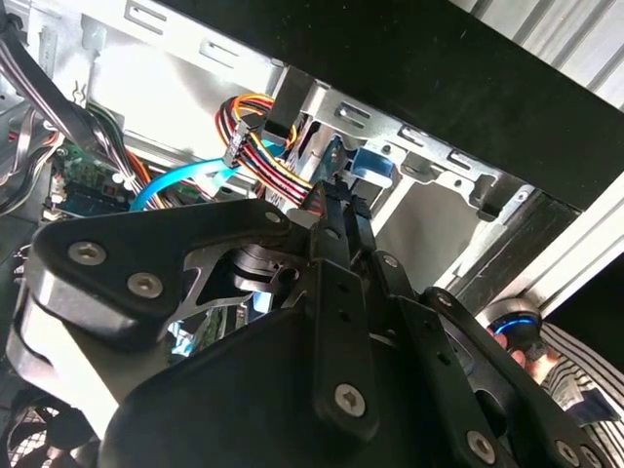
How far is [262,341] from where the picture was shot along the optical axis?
0.250 ft

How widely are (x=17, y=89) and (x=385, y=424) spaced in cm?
19.1

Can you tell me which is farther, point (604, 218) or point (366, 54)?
point (604, 218)

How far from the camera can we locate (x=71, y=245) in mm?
71

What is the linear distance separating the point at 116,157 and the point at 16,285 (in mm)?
190

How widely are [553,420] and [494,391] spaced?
14 mm

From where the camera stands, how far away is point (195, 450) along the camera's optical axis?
2.11 inches

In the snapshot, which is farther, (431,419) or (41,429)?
(41,429)

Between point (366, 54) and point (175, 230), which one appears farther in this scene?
point (366, 54)

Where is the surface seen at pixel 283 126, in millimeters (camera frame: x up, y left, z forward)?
(36, 9, 131)

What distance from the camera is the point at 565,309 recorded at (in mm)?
700

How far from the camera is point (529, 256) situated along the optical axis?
16.6 centimetres

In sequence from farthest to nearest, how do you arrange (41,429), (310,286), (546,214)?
(41,429) → (546,214) → (310,286)

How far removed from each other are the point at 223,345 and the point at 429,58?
0.101 metres

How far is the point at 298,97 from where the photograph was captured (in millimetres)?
126

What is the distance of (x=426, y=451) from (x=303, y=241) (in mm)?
65

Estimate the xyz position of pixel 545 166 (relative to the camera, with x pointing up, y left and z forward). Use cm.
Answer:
(2.4, -8.6, 14.0)

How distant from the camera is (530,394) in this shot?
9.1 centimetres

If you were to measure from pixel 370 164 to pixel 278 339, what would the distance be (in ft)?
0.304

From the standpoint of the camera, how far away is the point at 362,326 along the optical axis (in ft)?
0.269

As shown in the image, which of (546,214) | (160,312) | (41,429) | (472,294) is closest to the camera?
(160,312)

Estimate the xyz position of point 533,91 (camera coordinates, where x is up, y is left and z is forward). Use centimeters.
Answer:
(4.6, -7.3, 12.4)

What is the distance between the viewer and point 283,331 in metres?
0.080
